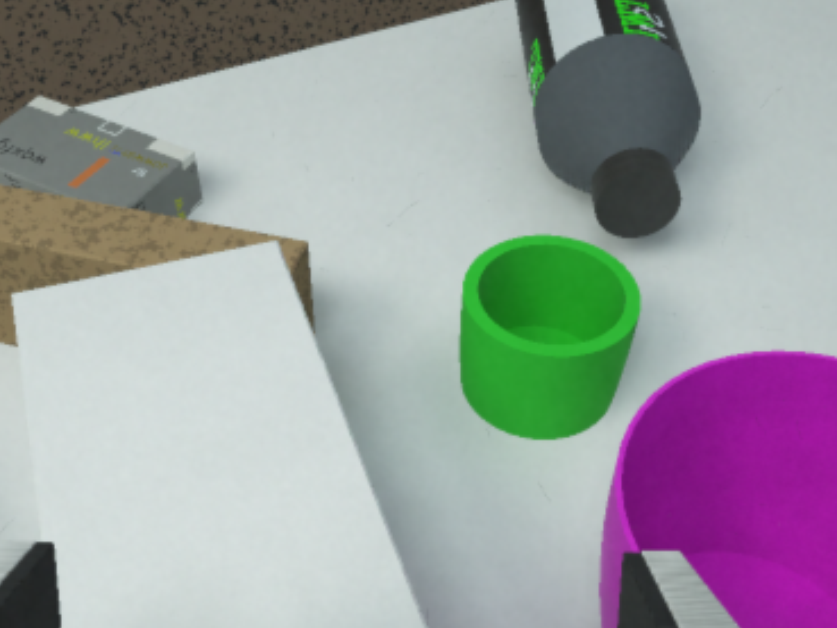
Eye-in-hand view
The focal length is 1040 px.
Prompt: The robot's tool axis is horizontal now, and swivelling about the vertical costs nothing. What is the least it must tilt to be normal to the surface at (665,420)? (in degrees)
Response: About 2 deg.

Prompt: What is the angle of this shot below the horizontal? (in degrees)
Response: About 44 deg.

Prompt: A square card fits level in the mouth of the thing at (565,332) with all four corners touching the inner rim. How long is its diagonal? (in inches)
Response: About 1.8 inches.

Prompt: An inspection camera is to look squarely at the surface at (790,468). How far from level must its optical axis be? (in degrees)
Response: About 8 deg.

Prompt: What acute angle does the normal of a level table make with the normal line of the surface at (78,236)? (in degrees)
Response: About 0 deg.

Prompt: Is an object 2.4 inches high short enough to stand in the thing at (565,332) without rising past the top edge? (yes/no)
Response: No.

